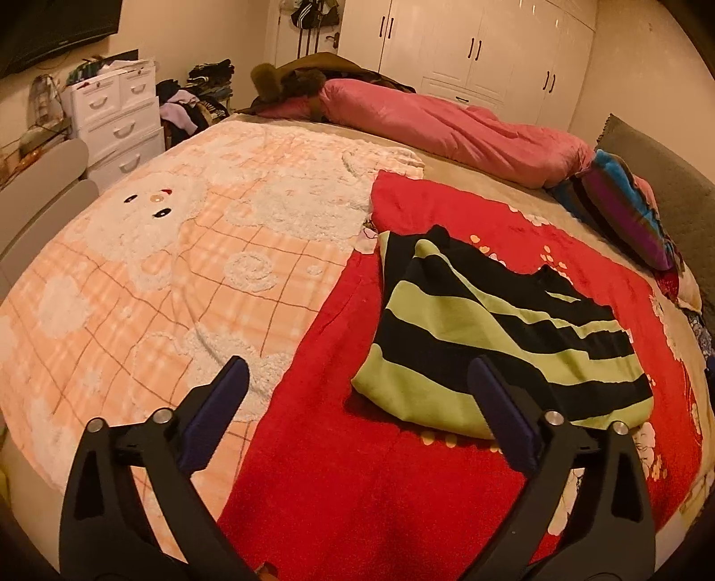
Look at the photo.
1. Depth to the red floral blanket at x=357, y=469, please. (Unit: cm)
Around 17.0cm.
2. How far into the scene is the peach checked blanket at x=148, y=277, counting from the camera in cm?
Around 27.3cm.
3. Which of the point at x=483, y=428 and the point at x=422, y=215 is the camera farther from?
The point at x=422, y=215 is the farther one.
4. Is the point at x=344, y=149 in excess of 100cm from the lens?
No.
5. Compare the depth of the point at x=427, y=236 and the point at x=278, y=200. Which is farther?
The point at x=278, y=200 is farther.
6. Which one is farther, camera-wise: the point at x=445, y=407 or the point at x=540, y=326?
The point at x=540, y=326 is further away.
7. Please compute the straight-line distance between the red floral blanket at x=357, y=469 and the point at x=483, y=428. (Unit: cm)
Close to 10.7cm.
